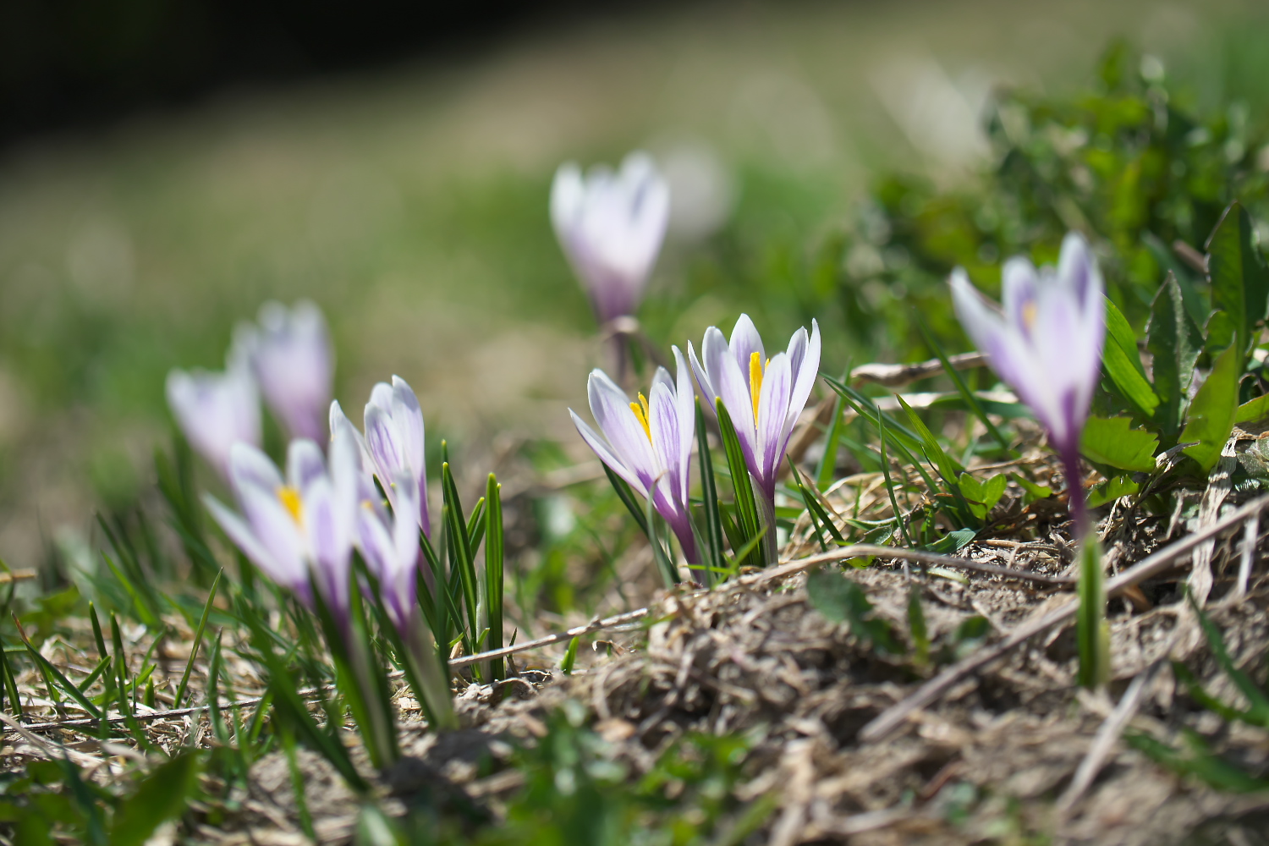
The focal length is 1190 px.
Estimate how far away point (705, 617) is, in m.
0.297
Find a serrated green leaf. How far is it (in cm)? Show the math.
Position in the image: (1172, 355)
Opposite edges: (1172, 274), (1172, 442)
Size in pixels = 442 - 274 = 168 px
Actual size ≈ 4.6 cm
Depth = focal length · actual size / size in pixels = 1190 · 4.6 / 168 = 32.6 cm
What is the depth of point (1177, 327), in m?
0.324
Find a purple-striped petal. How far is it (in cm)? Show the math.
Position in the image: (773, 418)
Opposite edges: (768, 493), (779, 353)
Size in pixels = √((779 - 768)² + (493 - 353)²) = 140 px
Actual size ≈ 3.6 cm
Depth = focal length · actual size / size in pixels = 1190 · 3.6 / 140 = 30.6 cm
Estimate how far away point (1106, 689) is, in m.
0.264
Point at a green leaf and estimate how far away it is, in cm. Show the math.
Position in the image: (492, 572)
Opposite edges: (490, 473), (495, 678)
Size in pixels = √((495 - 490)² + (678 - 473)²) = 205 px
Actual size ≈ 5.4 cm
Depth = focal length · actual size / size in pixels = 1190 · 5.4 / 205 = 31.3 cm
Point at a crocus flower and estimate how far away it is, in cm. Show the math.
Position in the image: (1046, 342)
Opposite edges: (1023, 258), (1081, 524)
Size in pixels = √((1081 - 1023)² + (524 - 258)²) = 272 px
Actual size ≈ 5.7 cm
Depth = focal length · actual size / size in pixels = 1190 · 5.7 / 272 = 24.9 cm
